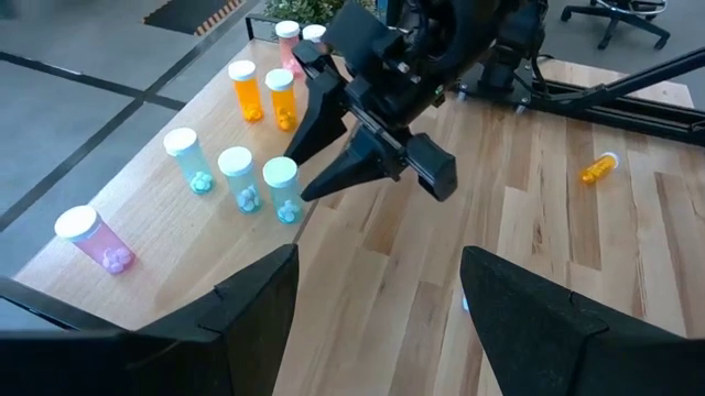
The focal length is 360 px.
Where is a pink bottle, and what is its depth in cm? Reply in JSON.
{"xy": [82, 229], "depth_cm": 24.2}
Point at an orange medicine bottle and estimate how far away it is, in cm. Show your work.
Position in the image: (240, 69)
Edges: (240, 60), (250, 121)
Size in the image = √((250 - 240)² + (121 - 60)²) = 62 px
Actual size ≈ 6.4 cm
Depth = focal length · actual size / size in the image = 360 · 6.4 / 62 = 37.2 cm
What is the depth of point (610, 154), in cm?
54.2
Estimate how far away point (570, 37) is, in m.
2.341
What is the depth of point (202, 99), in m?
0.417
